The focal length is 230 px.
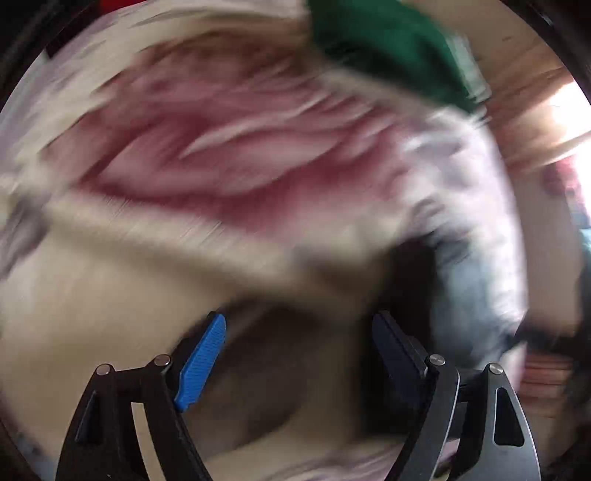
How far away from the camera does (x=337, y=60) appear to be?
258mm

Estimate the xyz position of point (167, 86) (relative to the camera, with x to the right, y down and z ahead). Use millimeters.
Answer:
(-167, -213, 203)

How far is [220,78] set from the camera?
0.226m

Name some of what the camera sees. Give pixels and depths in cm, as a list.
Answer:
- garment [271,154]: 22.6 cm
- bedspread [236,148]: 21.5 cm

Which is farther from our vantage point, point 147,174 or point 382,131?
point 382,131

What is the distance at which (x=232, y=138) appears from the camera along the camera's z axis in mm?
216

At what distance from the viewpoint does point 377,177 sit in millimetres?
263

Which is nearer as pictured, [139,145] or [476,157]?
[139,145]

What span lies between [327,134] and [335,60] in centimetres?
15.3

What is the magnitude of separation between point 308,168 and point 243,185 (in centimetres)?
7.4

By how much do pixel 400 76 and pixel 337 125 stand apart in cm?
17.2

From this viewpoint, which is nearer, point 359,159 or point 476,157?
point 359,159

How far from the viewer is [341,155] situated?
25.3cm

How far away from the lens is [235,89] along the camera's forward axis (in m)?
0.229

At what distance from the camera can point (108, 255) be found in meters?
0.160

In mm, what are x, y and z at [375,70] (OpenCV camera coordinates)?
(129, -288, 263)

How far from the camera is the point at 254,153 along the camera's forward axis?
220 millimetres

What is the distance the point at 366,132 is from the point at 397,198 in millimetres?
103
